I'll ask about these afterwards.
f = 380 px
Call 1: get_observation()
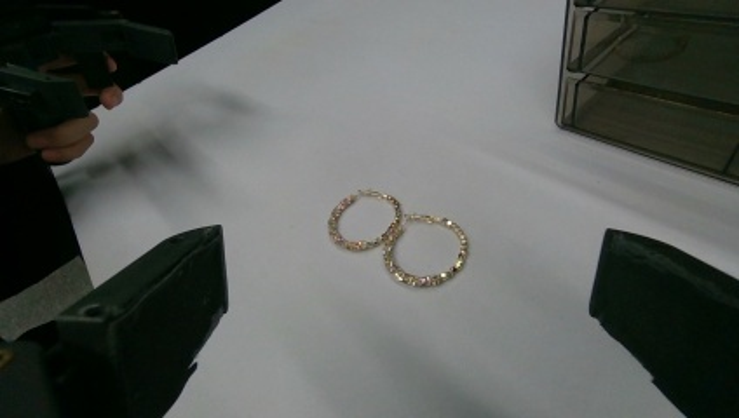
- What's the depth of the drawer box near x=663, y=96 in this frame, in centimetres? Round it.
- Somewhere near 17 centimeters.
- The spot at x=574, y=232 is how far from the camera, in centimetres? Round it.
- 18 centimeters.
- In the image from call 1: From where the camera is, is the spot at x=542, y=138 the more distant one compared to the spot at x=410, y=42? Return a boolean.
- false
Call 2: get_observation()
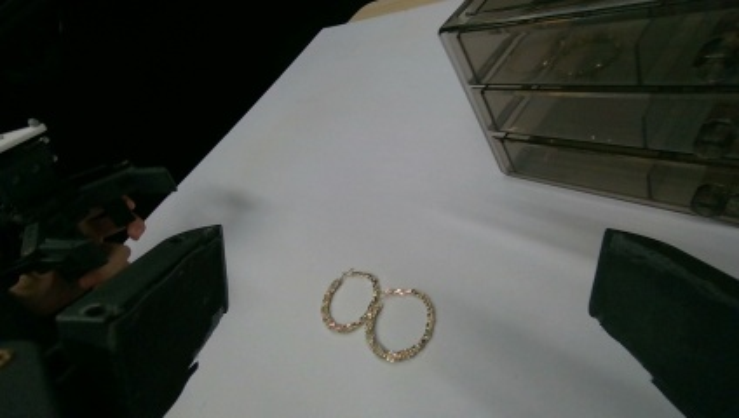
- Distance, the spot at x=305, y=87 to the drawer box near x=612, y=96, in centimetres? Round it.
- They're about 45 centimeters apart.
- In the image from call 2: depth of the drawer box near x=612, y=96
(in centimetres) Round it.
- Depth: 15 centimeters.
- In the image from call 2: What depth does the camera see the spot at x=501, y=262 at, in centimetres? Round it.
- It's 21 centimeters away.
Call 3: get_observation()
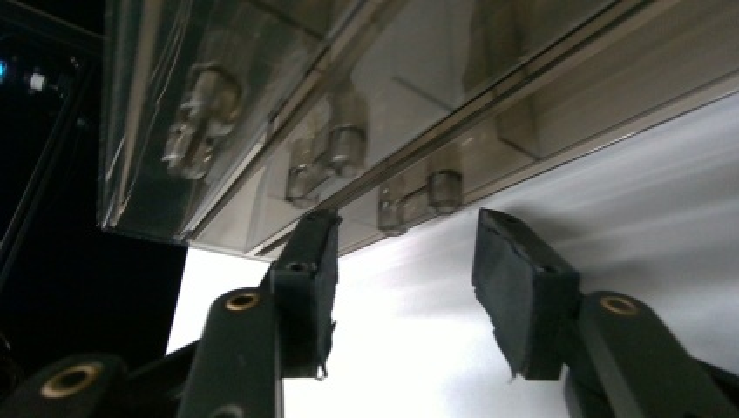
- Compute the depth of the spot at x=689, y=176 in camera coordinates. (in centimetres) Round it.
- About 8 centimeters.
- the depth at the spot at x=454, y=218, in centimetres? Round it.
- Close to 13 centimeters.
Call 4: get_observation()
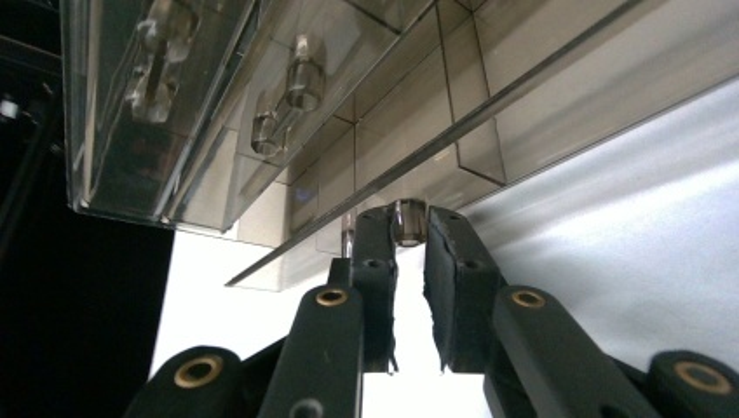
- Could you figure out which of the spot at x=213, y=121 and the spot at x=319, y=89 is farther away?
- Probably the spot at x=213, y=121.
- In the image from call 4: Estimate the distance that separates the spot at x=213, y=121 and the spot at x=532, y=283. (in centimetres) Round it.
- 10 centimeters or so.
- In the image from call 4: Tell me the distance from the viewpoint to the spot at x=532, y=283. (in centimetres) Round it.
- Roughly 9 centimeters from the viewpoint.
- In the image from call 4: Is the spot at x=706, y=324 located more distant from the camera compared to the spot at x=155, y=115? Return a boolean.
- false
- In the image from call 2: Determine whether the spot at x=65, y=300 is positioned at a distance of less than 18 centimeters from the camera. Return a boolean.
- false
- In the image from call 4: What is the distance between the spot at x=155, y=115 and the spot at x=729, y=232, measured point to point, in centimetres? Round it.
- About 13 centimeters, straight-line.
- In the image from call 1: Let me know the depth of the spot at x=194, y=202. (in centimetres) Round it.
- It's roughly 29 centimeters from the lens.
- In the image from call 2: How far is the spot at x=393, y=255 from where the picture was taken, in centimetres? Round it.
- Estimated at 25 centimeters.
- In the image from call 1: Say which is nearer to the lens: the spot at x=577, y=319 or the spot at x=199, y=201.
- That would be the spot at x=577, y=319.
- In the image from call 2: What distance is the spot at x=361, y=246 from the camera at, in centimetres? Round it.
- Around 27 centimeters.
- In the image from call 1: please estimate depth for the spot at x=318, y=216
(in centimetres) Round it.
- I'd estimate 24 centimeters.
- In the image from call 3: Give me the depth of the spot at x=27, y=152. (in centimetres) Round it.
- It's about 104 centimeters away.
